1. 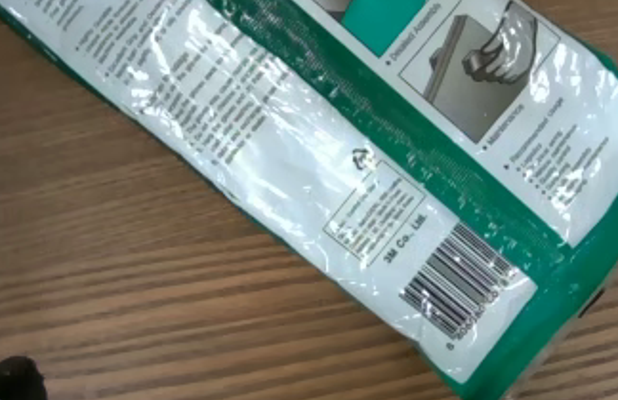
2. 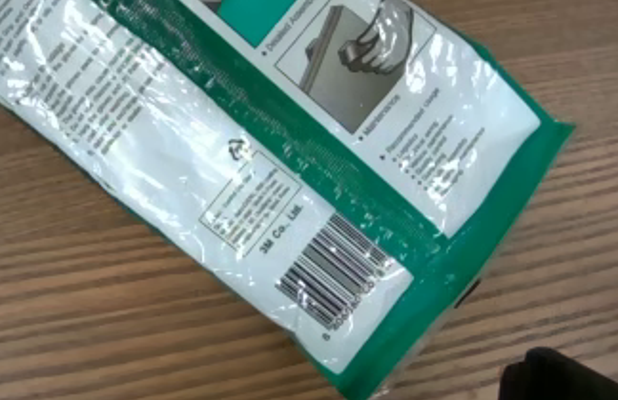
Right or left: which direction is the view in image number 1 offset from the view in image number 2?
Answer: left
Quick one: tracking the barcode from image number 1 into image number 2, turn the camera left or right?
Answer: left
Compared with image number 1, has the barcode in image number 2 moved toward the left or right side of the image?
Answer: left
